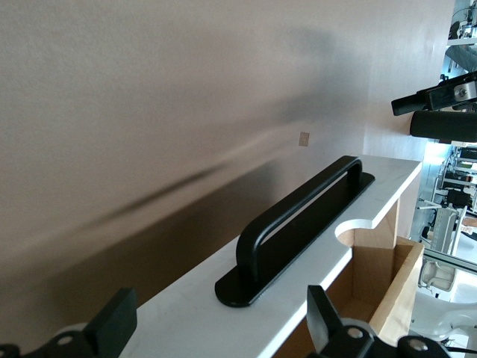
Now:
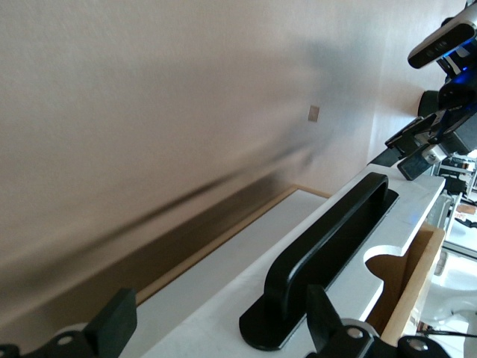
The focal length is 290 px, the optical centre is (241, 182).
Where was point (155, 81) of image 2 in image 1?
[161, 120]
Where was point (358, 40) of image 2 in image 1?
[344, 71]
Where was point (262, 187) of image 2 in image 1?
[257, 207]
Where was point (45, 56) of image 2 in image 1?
[73, 108]
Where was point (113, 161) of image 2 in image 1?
[126, 188]
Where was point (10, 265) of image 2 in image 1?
[41, 279]
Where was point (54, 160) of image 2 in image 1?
[78, 190]
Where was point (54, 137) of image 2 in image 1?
[79, 171]
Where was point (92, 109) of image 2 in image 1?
[108, 147]
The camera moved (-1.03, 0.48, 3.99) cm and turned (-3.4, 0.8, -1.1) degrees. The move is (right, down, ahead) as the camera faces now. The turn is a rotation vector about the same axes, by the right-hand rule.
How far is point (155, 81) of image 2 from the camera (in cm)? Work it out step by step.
Same point in image 1: (161, 120)
Lens distortion: small
Corrected for the turn = (161, 120) rotated by (3.4, -0.8, 1.1) degrees = (157, 100)
Parallax in y = 100 − 81 = 19 px
Pixels from centre = 100 − 182 = -82 px
Depth = (focal length × move down − pixels from centre × move ahead) / parallax = (290 × 0.48 − (-82) × 3.99) / 19 = (139.2 − (-327.18)) / 19 = 466.38 / 19 = 24.5 cm
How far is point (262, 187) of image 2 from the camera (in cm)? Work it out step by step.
Same point in image 1: (257, 207)
Lens distortion: small
Corrected for the turn = (257, 207) rotated by (3.4, -0.8, 1.1) degrees = (253, 190)
Parallax in x = 253 − 262 = -9 px, too small to triangulate
Depth ≈ 39.5 cm
